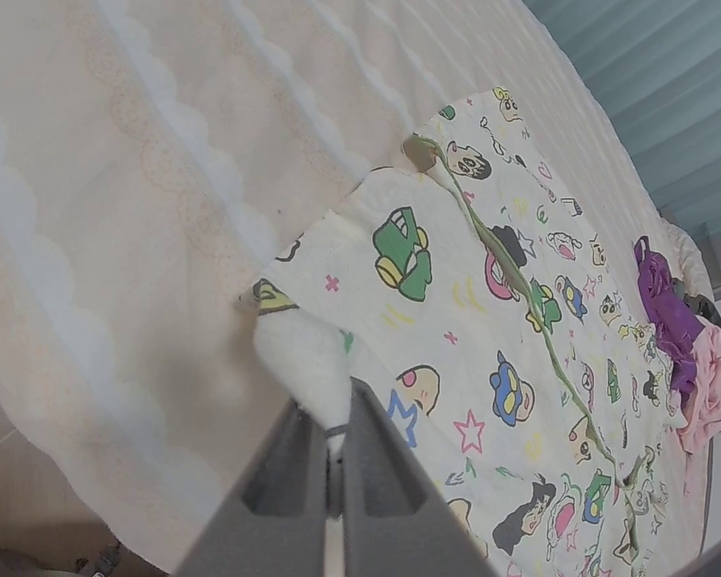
Looking at point x=241, y=311 and point x=519, y=128, the camera sits closer to point x=241, y=311.
In the real scene, point x=626, y=241 and point x=314, y=146 are separated by 651 mm, point to point.
The distance between the camera and point x=605, y=4 comes out to 888 mm.
From point x=233, y=331 to point x=507, y=339 it is 171 mm.
